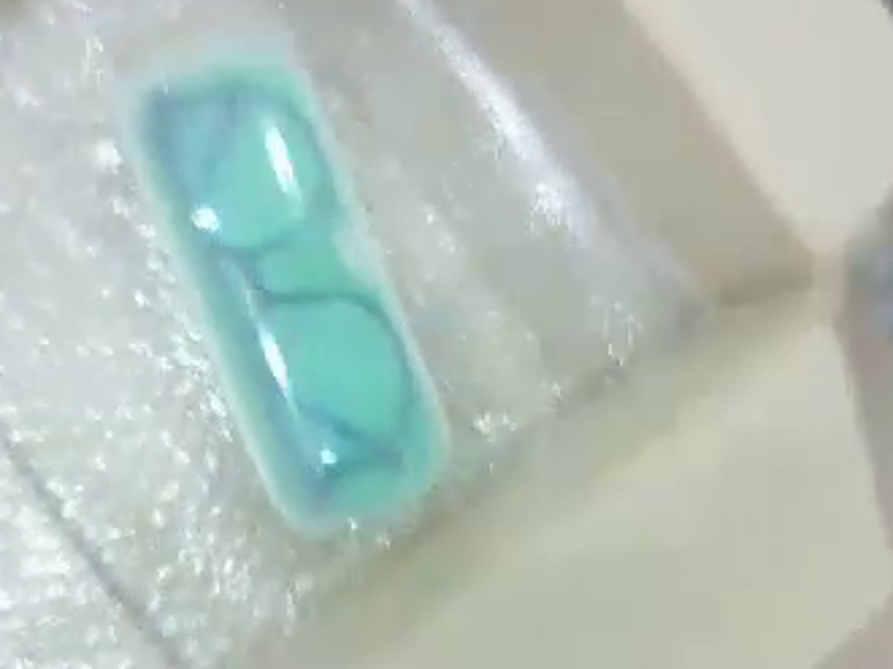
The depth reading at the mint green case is 298 mm.
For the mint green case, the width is 55 mm.
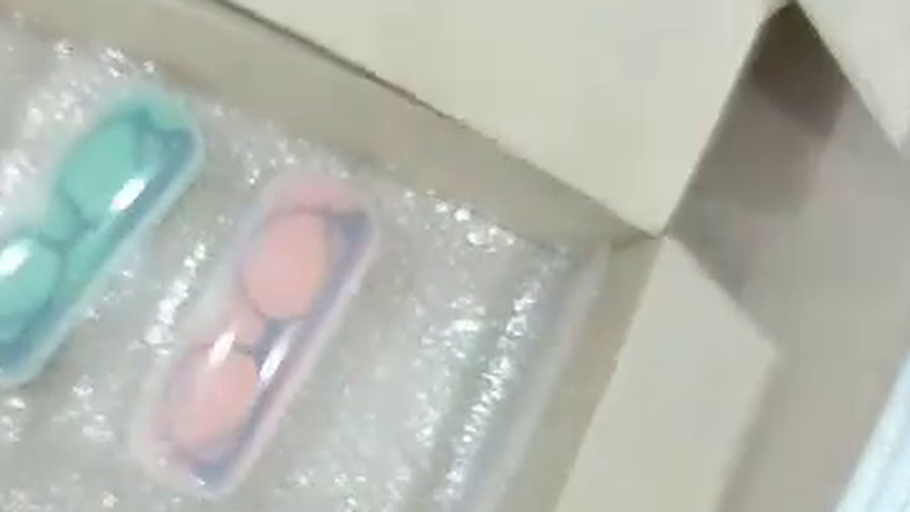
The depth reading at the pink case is 447 mm.
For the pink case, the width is 64 mm.
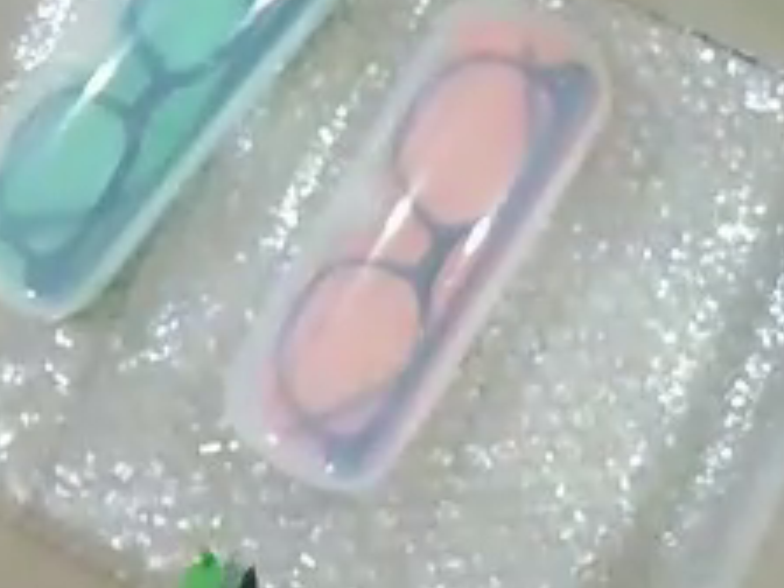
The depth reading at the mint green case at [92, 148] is 407 mm.
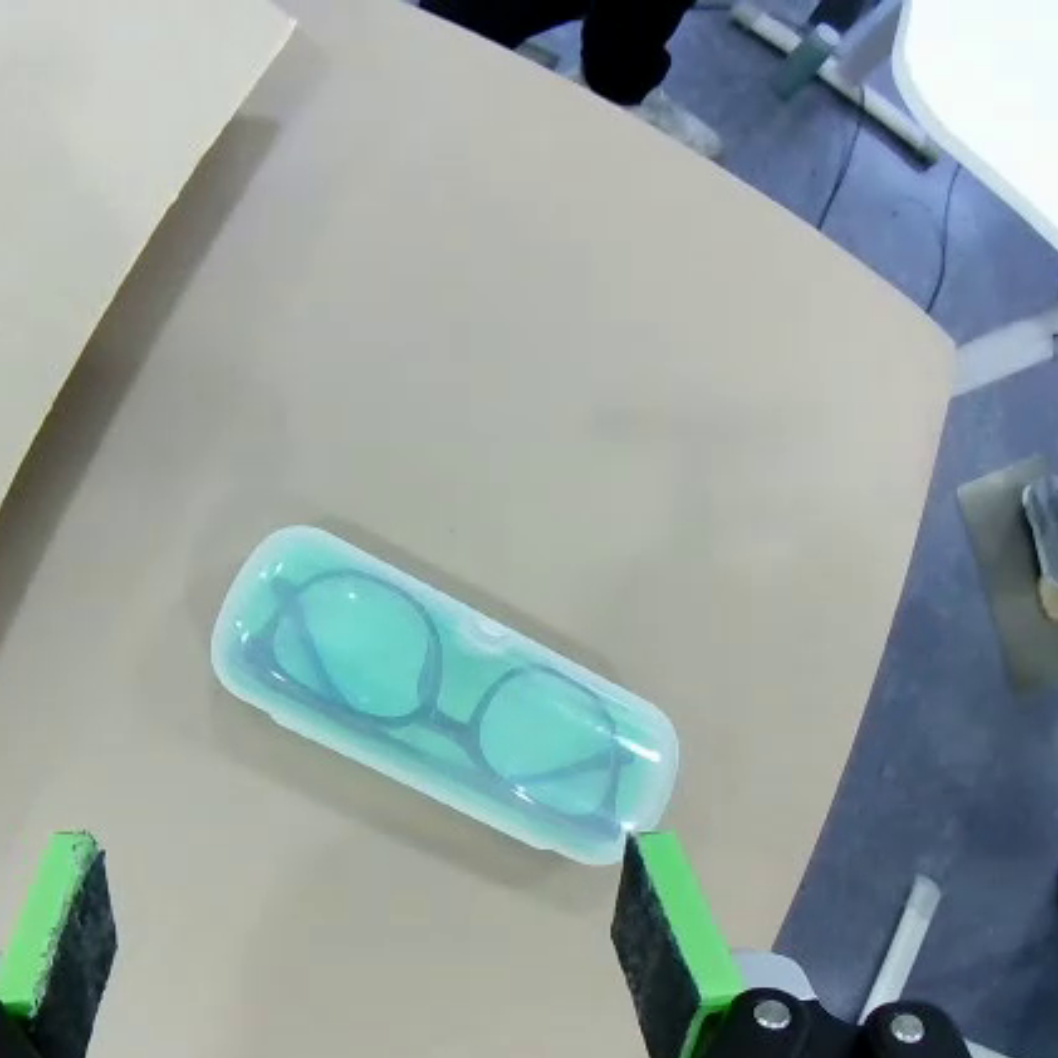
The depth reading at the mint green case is 288 mm.
